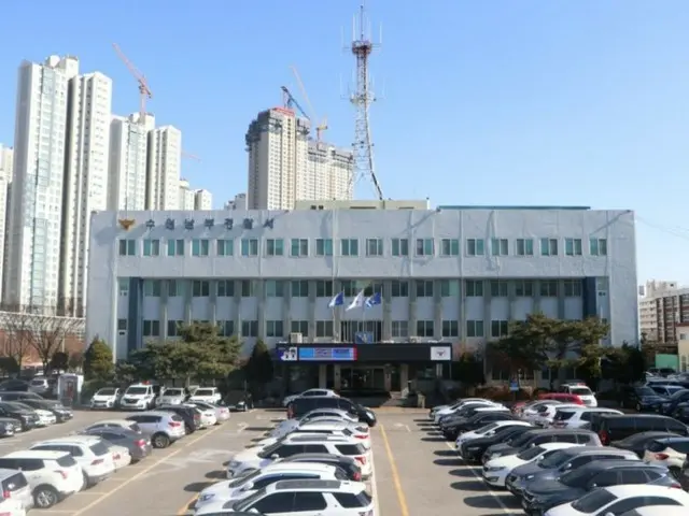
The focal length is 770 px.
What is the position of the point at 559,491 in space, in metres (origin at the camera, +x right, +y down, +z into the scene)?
(4.74, 5.17, 16.92)

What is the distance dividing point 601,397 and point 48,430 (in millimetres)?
36893

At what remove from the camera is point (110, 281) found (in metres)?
60.9

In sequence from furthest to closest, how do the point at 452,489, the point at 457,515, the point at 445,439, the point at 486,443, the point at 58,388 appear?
the point at 58,388 → the point at 445,439 → the point at 486,443 → the point at 452,489 → the point at 457,515

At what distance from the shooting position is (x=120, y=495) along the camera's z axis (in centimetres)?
2050

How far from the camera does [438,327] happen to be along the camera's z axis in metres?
59.9

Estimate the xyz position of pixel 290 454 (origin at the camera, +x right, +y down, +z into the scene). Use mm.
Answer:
(-1478, 5341, 20844)

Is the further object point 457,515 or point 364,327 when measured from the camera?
point 364,327

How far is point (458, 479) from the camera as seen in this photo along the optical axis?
22938 mm

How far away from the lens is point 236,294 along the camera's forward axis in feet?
199

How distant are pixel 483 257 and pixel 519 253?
9.05 ft

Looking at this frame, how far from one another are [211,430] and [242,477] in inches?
812

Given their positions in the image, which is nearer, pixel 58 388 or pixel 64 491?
pixel 64 491

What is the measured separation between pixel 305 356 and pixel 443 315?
11.9 metres

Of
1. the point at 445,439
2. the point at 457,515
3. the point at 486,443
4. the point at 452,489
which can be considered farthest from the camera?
the point at 445,439

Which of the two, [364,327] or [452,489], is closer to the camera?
[452,489]

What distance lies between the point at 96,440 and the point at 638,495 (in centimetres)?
1520

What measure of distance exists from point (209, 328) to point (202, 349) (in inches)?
124

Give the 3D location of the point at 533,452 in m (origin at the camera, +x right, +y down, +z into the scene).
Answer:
(5.24, 5.39, 21.25)

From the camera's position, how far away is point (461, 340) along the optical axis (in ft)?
196

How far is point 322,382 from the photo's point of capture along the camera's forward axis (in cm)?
5888

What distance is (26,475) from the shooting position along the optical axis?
1869 cm

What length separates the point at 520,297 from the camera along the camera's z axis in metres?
59.9
